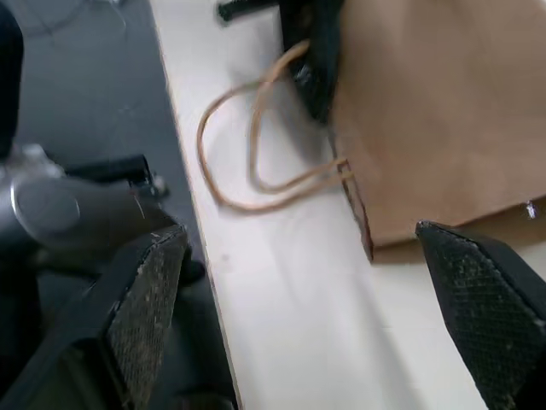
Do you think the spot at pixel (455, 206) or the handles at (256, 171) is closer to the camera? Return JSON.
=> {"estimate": "spot at pixel (455, 206)"}
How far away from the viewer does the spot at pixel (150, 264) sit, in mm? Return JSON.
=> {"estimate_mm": 75}
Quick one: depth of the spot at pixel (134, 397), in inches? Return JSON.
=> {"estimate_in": 2.5}
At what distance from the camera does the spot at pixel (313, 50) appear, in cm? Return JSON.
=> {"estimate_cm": 20.1}
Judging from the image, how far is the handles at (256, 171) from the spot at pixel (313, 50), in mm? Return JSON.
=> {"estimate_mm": 82}
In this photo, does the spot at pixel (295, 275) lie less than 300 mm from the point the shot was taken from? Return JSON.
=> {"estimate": true}
